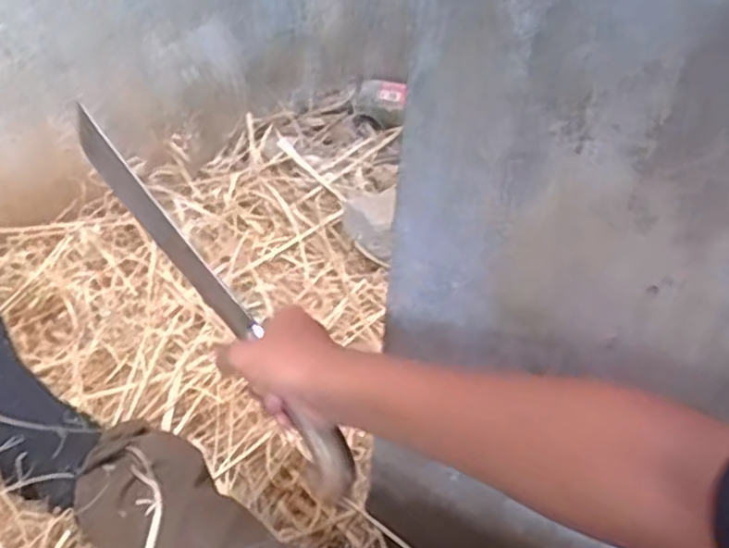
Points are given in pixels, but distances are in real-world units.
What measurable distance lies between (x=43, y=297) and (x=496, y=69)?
2.226 feet

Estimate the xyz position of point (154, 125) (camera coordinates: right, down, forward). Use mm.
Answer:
(-305, -216, 1073)

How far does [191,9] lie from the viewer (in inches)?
41.09

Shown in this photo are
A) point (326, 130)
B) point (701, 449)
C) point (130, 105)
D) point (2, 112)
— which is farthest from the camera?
point (326, 130)

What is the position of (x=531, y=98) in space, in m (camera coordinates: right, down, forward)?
(0.091, -0.095, 0.401)

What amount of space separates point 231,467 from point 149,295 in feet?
0.811

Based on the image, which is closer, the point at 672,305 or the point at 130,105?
the point at 672,305

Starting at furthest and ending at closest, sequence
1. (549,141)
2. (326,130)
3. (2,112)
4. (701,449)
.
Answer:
(326,130)
(2,112)
(549,141)
(701,449)

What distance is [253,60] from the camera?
1.189 m

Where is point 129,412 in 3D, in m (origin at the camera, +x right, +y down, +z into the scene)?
(-0.265, 0.156, 0.832)

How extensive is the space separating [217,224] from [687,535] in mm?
818

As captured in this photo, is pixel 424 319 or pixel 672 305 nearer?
pixel 672 305

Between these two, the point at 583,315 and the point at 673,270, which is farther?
the point at 583,315

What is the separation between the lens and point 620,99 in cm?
37.3

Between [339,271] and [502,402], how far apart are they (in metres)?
0.621

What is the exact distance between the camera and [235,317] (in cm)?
57.3

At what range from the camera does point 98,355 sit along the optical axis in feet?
2.870

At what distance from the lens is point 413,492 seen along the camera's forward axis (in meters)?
0.690

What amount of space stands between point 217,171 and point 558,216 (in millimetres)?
830

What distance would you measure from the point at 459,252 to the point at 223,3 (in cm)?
75.4

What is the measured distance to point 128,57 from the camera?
3.238 feet

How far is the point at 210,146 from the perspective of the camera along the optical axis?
1.185 meters

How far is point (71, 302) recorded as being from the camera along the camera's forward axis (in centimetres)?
87.8
